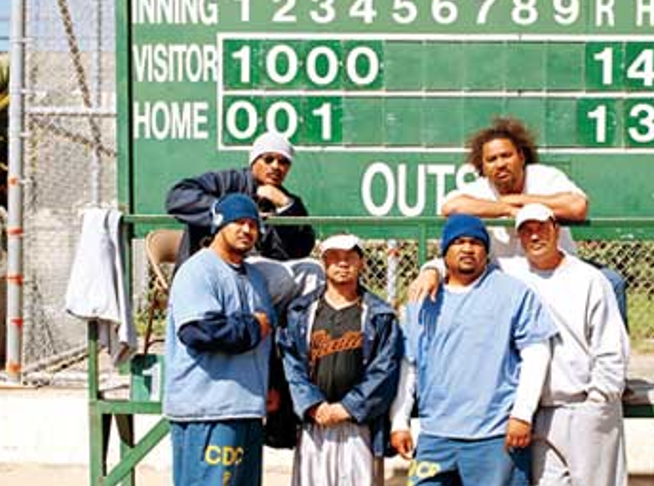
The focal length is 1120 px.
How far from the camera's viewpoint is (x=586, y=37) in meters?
5.68

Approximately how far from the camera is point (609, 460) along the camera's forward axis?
178 inches

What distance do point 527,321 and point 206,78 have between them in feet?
7.61

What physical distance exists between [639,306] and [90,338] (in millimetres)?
6054

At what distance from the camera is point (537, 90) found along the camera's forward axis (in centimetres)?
570

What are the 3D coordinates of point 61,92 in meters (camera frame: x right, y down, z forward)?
(-1.83, -1.05, 7.93)

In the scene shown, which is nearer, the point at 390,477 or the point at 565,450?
the point at 565,450

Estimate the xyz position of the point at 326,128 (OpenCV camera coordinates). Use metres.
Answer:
(0.00, -0.59, 5.77)

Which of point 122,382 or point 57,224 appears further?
point 57,224

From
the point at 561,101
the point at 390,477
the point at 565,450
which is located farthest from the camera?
the point at 390,477

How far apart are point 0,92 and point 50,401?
6132mm

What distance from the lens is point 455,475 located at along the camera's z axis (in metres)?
4.59

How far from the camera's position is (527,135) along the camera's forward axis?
513 centimetres

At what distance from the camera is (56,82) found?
7893mm

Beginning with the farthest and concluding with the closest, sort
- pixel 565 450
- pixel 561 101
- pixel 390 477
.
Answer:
pixel 390 477
pixel 561 101
pixel 565 450

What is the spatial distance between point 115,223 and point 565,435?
2.17m

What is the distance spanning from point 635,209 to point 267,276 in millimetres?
2010

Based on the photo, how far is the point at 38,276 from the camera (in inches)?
313

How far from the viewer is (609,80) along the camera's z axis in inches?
222

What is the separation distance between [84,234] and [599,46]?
272cm

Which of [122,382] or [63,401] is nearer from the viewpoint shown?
[122,382]

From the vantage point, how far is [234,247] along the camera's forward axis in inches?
183

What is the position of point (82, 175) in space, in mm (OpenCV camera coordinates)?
(-1818, -506, 8559)
